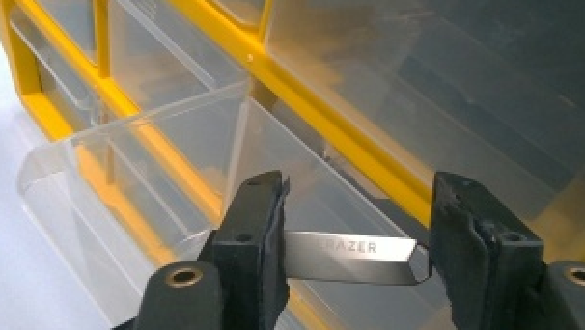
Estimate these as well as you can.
Depth check: which is nearer the camera, the point at column 199, row 323 or the point at column 269, row 201?
A: the point at column 199, row 323
B: the point at column 269, row 201
-> A
Tell me how far into the scene the point at column 510, row 247 sits, measured from the camera.
A: 0.047 meters
B: 0.068 meters
-> B
Depth estimate for the point at column 541, row 203, please.
A: 0.097 meters
B: 0.628 meters
C: 0.181 meters
D: 0.337 meters
-> A
How far does the camera sit from the point at column 58, row 290?
A: 0.441 meters
B: 0.286 meters
-> B
Is the separation between the point at column 334, row 192 and the camera under 0.3 meters?
A: No
B: Yes
-> B
